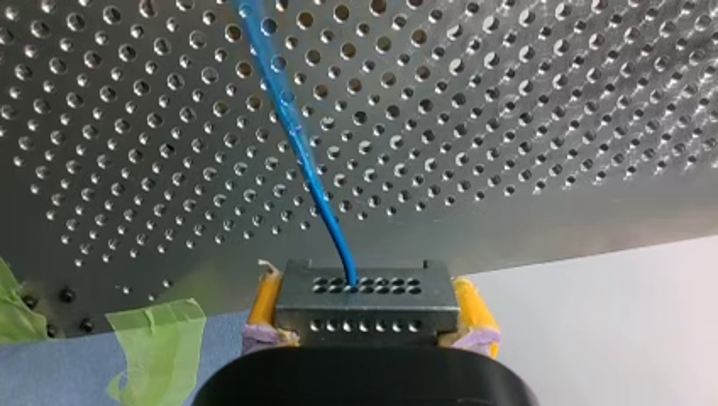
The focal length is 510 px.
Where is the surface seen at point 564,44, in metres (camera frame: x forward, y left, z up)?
(0.294, -0.117, 0.099)

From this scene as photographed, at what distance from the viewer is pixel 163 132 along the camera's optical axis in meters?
0.307

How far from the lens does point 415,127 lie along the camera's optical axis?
31.3cm

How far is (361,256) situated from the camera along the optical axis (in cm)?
36.5

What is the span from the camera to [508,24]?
28.3 centimetres

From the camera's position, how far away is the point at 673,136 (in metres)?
0.325

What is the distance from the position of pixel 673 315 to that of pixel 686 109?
0.184 meters

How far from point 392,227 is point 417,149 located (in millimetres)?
59

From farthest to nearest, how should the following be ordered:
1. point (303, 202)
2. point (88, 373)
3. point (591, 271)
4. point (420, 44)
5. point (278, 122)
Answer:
1. point (88, 373)
2. point (591, 271)
3. point (303, 202)
4. point (278, 122)
5. point (420, 44)

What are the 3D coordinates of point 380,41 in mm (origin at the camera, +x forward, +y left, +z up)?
(287, -11, 99)

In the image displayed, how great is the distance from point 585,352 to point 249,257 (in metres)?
0.293

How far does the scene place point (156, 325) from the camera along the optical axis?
15.39 inches

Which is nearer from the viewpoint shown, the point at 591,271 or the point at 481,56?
the point at 481,56

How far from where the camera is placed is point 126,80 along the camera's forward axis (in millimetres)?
289

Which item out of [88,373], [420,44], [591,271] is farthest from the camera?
[88,373]

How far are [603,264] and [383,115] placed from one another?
0.206 m

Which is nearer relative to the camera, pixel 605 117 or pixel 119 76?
pixel 119 76

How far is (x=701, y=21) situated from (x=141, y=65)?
316 millimetres

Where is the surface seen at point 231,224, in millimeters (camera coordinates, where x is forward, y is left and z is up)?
(348, 89, -5)

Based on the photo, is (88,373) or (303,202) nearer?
(303,202)

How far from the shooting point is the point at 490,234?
360mm

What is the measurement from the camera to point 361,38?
283mm

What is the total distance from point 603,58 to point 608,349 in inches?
10.14
